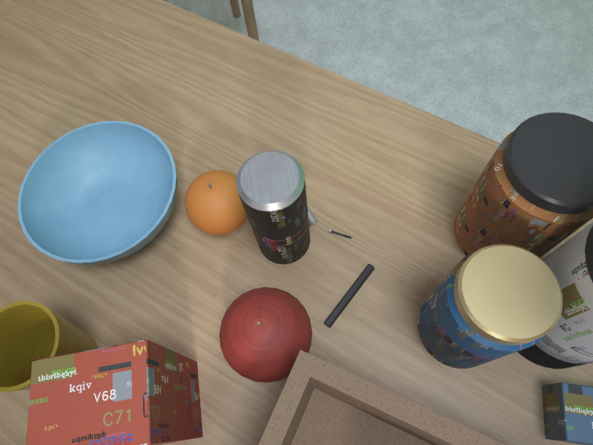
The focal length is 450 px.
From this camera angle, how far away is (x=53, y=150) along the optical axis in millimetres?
470

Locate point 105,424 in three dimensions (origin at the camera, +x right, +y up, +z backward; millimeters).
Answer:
(-120, -127, -282)

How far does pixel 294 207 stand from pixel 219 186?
0.110 meters

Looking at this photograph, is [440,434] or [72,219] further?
[72,219]

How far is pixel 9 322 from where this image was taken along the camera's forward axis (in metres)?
0.372

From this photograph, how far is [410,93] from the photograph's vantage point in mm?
1437

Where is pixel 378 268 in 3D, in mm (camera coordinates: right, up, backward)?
(81, -45, -447)

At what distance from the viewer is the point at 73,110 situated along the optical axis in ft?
1.804

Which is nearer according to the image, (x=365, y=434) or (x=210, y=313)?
(x=365, y=434)

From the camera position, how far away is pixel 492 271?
299mm

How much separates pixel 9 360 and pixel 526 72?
156.2cm

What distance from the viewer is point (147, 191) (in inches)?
19.38

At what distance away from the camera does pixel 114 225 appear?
1.570 feet

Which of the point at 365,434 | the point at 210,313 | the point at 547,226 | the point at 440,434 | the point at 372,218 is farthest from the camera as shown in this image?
the point at 372,218

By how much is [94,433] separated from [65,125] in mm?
390

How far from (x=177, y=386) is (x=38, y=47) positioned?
50.1cm

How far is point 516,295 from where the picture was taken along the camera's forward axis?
29.2cm

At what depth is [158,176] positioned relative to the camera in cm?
48.9

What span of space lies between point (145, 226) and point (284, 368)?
21.8 cm

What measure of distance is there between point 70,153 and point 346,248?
1.019 feet

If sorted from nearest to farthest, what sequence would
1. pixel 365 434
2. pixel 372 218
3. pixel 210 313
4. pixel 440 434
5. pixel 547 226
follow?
pixel 440 434
pixel 547 226
pixel 365 434
pixel 210 313
pixel 372 218

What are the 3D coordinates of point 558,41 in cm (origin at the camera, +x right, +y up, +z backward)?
(86.2, 59.4, -148.3)
